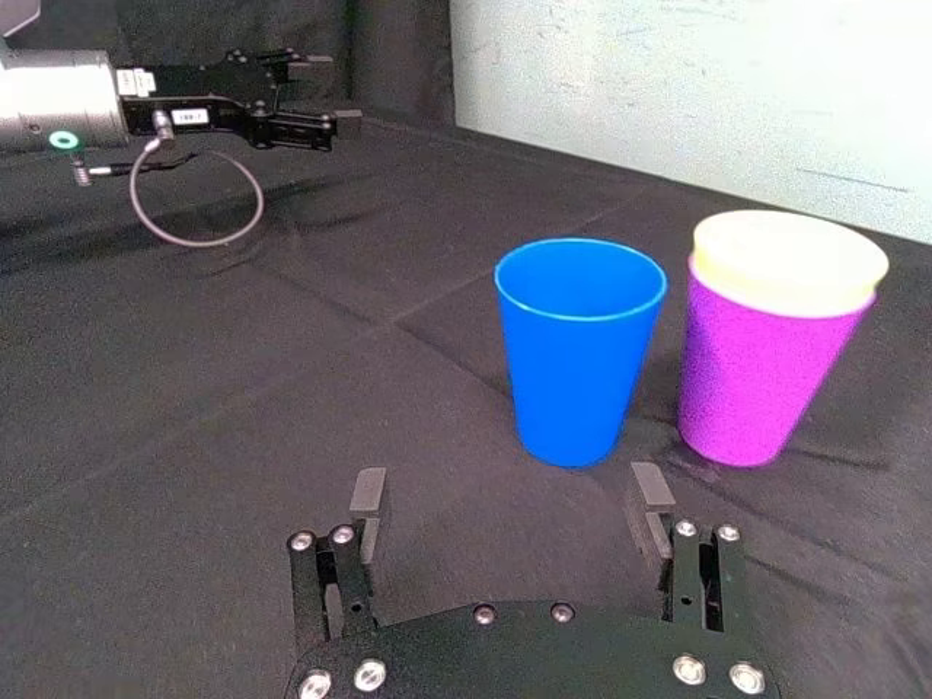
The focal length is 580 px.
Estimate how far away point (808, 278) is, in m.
0.186
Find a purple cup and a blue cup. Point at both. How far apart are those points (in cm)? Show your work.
Purple cup: pixel (765, 372), depth ≈ 20.6 cm
Blue cup: pixel (578, 351), depth ≈ 20.0 cm
Offset in the image plane ≈ 6.9 cm
Depth offset = 20.6 - 20.0 = 0.6 cm
Straight-line distance = sqrt(offset in the image plane^2 + depth offset^2) = sqrt(6.9^2 + 0.6^2) = 6.9 cm
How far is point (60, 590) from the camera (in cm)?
20.5
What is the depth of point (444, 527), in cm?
22.4
